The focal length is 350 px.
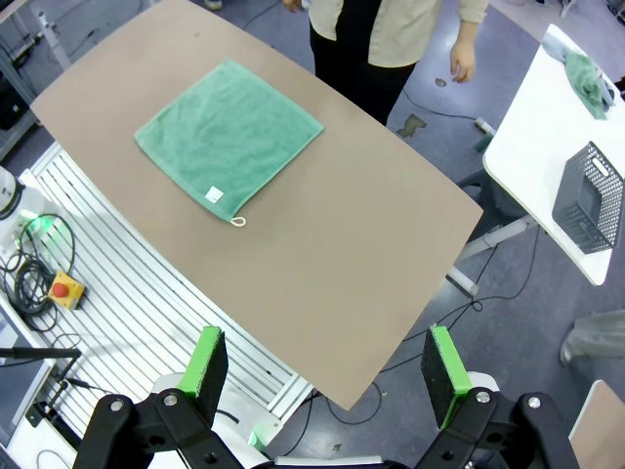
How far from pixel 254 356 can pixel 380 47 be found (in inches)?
35.89

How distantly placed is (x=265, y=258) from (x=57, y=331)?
620mm

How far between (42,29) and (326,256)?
176.8 cm

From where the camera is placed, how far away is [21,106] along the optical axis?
147.7cm

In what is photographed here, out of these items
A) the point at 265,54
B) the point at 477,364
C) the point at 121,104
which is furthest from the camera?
the point at 477,364

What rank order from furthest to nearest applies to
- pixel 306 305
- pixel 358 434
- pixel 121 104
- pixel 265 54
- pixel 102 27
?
pixel 102 27, pixel 358 434, pixel 265 54, pixel 121 104, pixel 306 305

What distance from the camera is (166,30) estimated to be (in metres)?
0.873

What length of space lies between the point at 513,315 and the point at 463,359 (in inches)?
16.02

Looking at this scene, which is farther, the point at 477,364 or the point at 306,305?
the point at 477,364

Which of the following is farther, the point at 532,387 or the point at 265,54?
the point at 532,387

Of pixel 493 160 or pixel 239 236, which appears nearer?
pixel 239 236

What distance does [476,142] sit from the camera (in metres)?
2.007

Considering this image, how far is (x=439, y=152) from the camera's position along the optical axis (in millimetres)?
1947

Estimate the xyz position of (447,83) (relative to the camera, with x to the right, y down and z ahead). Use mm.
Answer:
(901, -1066, 2102)

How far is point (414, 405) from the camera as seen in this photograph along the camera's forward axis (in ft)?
5.145

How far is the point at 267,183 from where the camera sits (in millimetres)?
786

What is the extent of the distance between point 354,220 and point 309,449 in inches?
48.01

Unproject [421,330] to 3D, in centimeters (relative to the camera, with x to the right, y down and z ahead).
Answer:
(53.2, 43.7, 166.1)

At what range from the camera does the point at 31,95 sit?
1.499 m

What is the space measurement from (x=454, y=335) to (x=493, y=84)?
1807 millimetres

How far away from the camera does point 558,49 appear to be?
1.143m

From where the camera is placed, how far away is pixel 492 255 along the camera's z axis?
5.950ft

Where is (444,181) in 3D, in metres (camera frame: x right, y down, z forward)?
(0.336, -0.156, 0.857)
